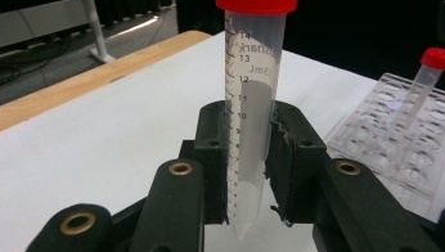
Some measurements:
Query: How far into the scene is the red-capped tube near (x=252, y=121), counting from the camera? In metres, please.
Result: 0.079 metres
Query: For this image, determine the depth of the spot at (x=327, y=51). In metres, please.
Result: 0.869 metres
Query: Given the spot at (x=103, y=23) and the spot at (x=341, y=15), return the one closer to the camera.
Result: the spot at (x=341, y=15)
